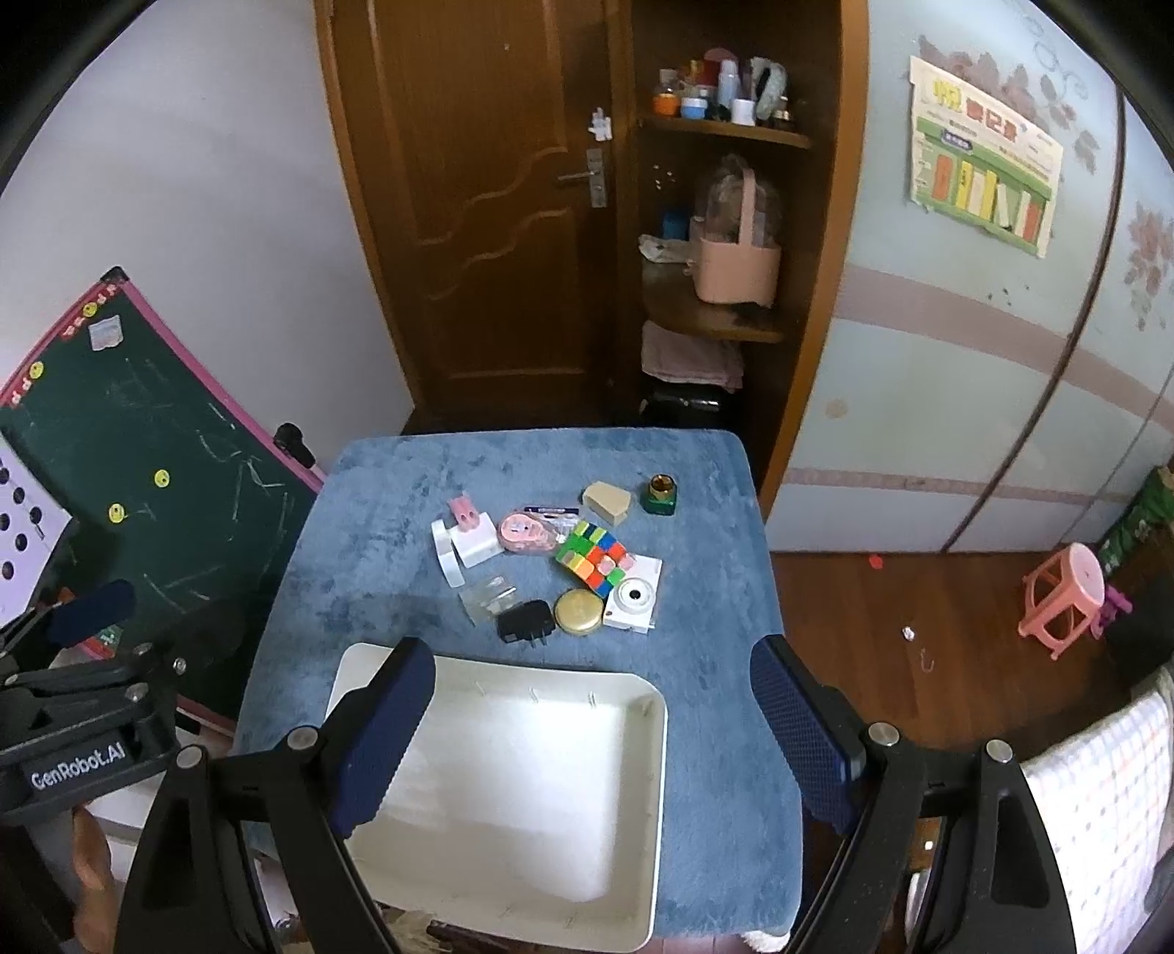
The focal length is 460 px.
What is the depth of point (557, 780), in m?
0.385
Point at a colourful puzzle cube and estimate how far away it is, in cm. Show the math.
Position in the image: (588, 544)
Endpoints: (569, 535), (621, 579)
Size in pixels = √((621 − 569)² + (579 − 535)²) = 68 px
Physical size ≈ 7.4 cm
Distance from the camera = focal length × physical size ÷ size in pixels = 460 × 7.4 ÷ 68 = 50.1 cm
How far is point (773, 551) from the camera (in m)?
1.301
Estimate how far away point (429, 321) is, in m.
1.425
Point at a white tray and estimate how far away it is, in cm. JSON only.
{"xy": [519, 813], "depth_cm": 36.5}
